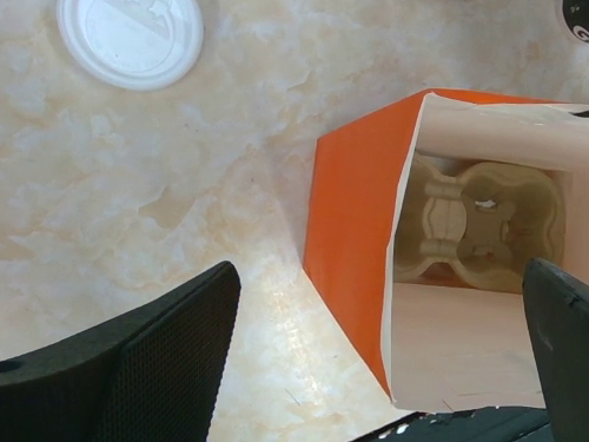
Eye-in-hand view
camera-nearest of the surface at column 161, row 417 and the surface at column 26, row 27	the surface at column 161, row 417
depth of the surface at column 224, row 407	44.0 cm
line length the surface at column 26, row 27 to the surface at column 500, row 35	38.3 cm
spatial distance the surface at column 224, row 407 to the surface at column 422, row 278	19.5 cm
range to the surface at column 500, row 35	43.6 cm
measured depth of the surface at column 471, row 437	46.0 cm
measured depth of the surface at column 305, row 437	44.8 cm
